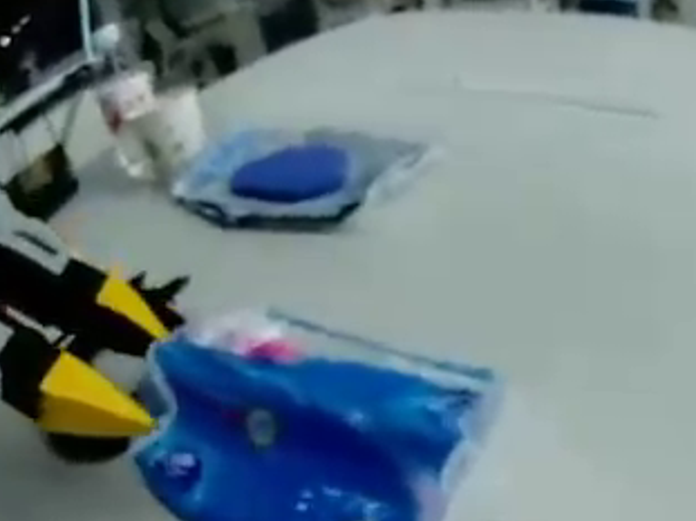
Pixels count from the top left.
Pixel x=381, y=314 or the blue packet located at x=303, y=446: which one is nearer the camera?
The blue packet located at x=303, y=446

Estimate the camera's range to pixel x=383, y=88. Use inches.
20.9 in

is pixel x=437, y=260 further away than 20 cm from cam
Yes

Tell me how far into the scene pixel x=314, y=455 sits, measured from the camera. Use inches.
6.2 in

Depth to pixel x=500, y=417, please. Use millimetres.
169 mm

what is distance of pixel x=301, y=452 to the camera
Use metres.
0.159 m

